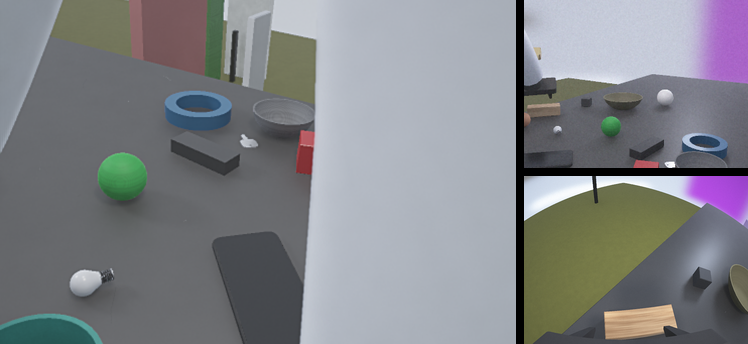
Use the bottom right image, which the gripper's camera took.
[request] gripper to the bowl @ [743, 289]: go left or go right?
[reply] Right, I think.
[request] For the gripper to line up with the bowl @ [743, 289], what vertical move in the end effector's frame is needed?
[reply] You need 1.3 cm up.
